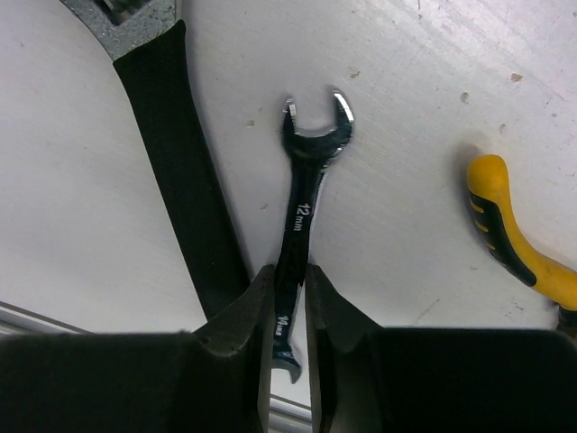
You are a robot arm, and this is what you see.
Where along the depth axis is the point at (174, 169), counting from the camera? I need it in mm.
118 millimetres
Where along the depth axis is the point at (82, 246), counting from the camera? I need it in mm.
142 millimetres
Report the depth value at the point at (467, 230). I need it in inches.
5.3 inches
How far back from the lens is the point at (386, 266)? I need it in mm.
145 millimetres
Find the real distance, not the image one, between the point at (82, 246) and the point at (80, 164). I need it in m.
0.037 metres
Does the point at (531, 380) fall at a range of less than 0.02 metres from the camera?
no
